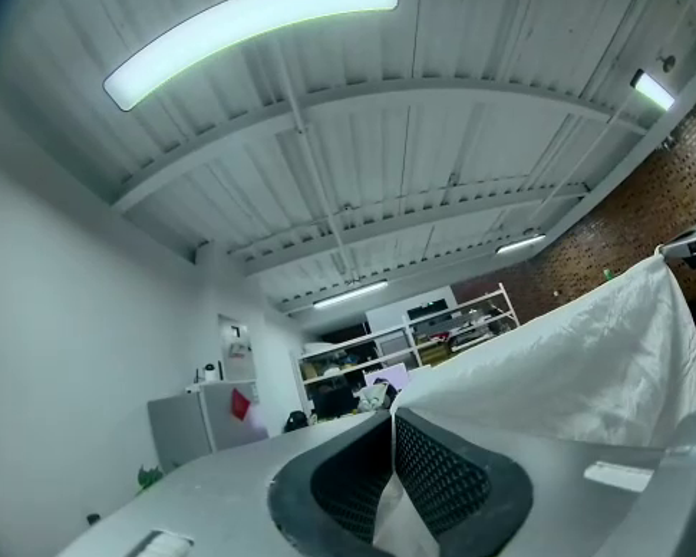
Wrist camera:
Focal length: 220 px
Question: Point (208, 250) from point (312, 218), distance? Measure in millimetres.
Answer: Estimated: 1073 mm.

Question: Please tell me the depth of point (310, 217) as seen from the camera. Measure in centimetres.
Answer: Roughly 216.6 cm from the viewpoint.

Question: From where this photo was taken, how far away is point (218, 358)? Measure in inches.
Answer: I'd estimate 62.8 in.

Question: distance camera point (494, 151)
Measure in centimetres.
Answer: Approximately 171.6 cm.

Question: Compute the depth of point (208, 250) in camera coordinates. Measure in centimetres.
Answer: 201.7 cm from the camera.

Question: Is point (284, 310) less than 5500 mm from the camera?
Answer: Yes

